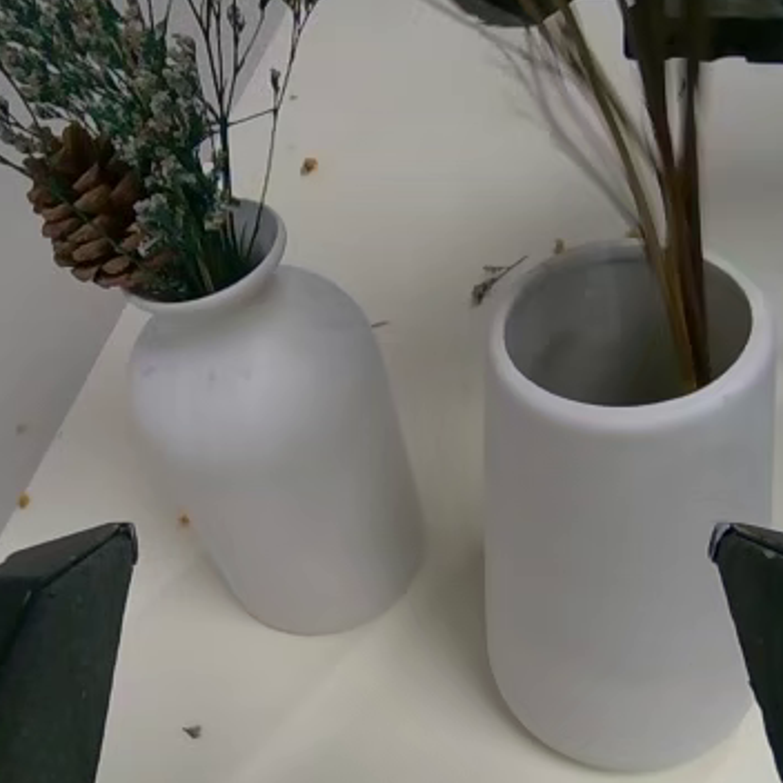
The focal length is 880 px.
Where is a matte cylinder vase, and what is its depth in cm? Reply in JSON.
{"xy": [628, 510], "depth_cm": 17.5}
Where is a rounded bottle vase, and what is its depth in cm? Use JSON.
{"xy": [272, 477], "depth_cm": 23.2}
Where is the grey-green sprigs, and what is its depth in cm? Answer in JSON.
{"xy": [105, 87], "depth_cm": 17.0}
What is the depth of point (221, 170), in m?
0.196
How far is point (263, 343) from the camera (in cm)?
21.9
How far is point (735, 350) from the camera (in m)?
0.177
